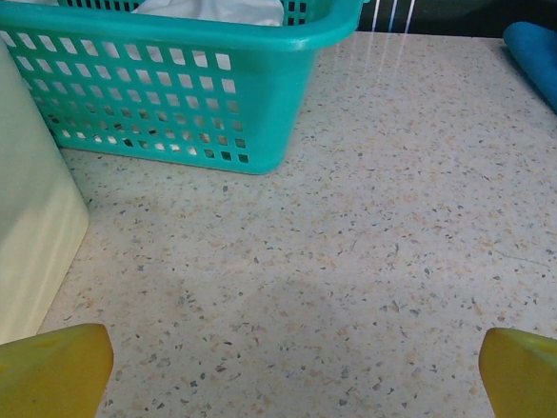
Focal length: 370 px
<question>The point at column 528, row 245 vs the point at column 92, row 19: is the first one nearer the camera?</question>
<answer>nope</answer>
<question>Say the depth of the point at column 303, row 61. Answer in centimetres.</question>
<answer>roughly 16.6 cm</answer>
<question>please estimate depth for the point at column 541, row 226
Answer in centimetres.</question>
<answer>roughly 21.1 cm</answer>
